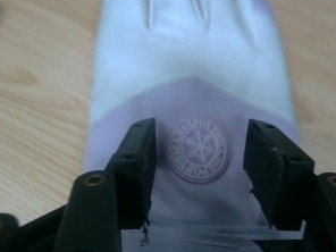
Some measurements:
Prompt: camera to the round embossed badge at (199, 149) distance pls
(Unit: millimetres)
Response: about 107 millimetres

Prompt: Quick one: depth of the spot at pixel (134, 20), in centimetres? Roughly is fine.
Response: about 12 centimetres

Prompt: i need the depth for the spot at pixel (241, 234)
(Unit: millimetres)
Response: about 99 millimetres

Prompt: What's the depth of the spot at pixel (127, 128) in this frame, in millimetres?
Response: about 97 millimetres

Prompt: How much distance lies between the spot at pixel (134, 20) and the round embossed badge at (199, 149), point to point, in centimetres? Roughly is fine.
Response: about 7 centimetres

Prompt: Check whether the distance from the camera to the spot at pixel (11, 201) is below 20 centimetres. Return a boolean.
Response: true

